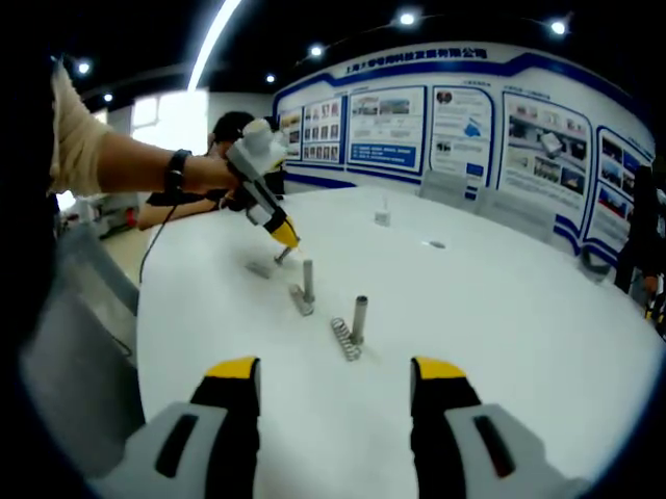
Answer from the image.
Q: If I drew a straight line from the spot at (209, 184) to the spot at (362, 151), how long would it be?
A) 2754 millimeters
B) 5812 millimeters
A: A)
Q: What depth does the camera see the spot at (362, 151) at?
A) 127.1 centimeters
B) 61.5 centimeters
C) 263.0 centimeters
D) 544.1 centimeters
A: C)
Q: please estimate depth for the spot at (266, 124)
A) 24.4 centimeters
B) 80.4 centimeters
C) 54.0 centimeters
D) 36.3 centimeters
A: A)
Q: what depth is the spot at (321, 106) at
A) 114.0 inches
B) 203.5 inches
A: A)
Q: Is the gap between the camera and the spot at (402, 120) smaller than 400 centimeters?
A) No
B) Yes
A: B)
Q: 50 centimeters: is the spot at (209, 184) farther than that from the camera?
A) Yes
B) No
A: B)
